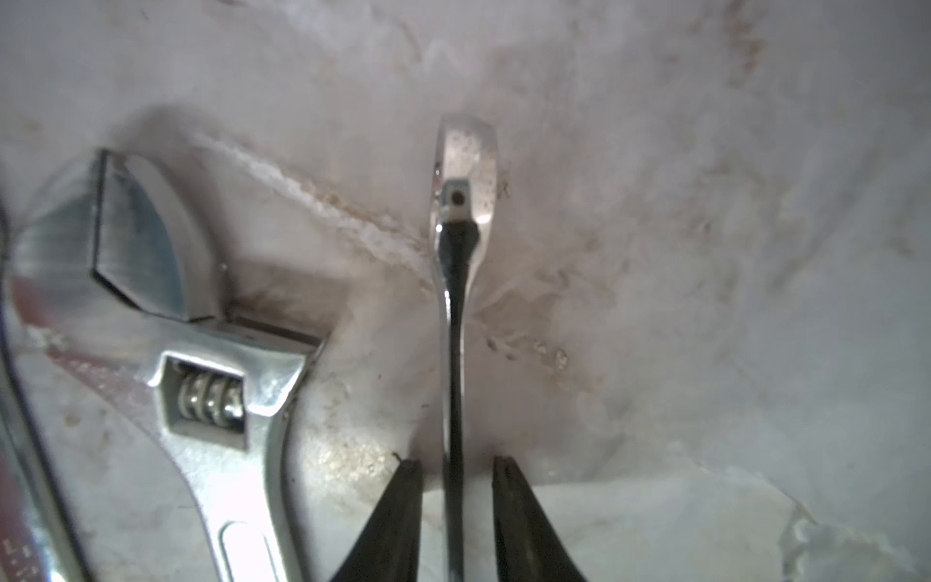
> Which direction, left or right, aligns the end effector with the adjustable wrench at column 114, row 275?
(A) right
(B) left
B
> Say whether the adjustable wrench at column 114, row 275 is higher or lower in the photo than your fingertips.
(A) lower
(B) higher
B
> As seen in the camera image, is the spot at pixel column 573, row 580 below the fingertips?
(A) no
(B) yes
B
